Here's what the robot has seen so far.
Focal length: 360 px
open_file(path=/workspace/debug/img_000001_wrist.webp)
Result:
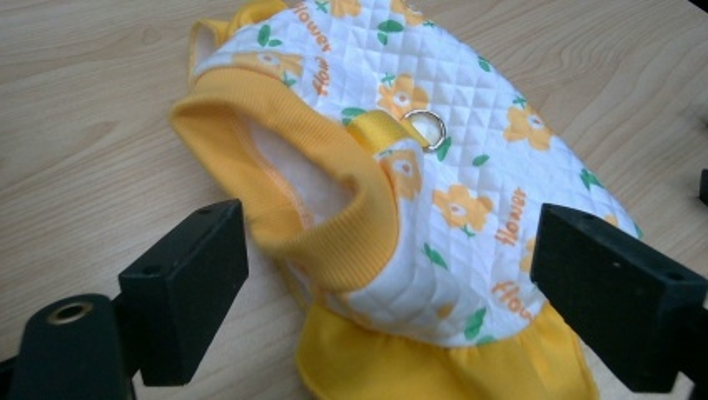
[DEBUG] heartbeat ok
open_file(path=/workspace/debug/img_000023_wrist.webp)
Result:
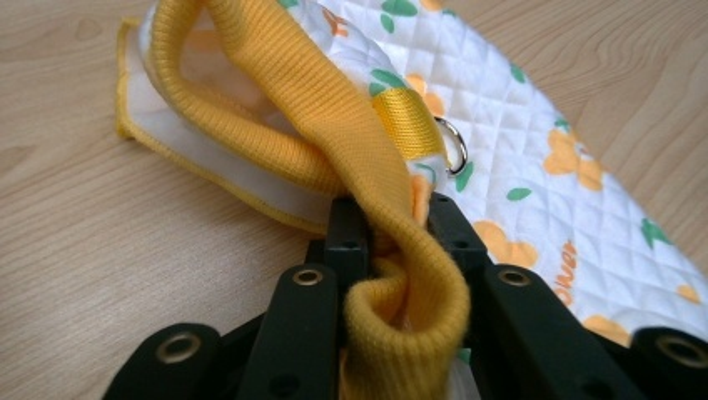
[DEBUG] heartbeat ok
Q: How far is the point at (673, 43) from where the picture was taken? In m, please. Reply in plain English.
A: Close to 0.228 meters.
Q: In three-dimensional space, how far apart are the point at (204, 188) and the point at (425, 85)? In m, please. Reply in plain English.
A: Around 0.097 meters.
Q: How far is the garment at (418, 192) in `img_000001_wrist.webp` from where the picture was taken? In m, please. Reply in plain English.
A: 0.140 meters or so.
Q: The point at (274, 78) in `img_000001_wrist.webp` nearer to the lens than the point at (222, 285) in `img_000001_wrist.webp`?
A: No.
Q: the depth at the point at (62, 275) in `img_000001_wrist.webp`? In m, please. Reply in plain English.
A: 0.147 meters.
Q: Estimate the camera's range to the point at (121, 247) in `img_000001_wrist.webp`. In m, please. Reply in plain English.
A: It's roughly 0.155 meters from the lens.
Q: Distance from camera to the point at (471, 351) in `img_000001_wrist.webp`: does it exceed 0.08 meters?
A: Yes.
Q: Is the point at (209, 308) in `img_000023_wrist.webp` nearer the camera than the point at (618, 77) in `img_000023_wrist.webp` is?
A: Yes.
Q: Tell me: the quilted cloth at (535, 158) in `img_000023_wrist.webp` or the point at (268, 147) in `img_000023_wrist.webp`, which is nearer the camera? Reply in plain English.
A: The point at (268, 147) in `img_000023_wrist.webp`, by the look of it.
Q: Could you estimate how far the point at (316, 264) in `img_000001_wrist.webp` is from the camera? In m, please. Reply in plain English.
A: Roughly 0.113 meters from the viewpoint.
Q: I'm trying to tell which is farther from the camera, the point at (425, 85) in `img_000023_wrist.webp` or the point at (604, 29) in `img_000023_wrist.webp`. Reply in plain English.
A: The point at (604, 29) in `img_000023_wrist.webp`.
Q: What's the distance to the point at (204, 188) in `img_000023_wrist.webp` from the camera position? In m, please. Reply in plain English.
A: The point at (204, 188) in `img_000023_wrist.webp` sits about 0.141 meters away.
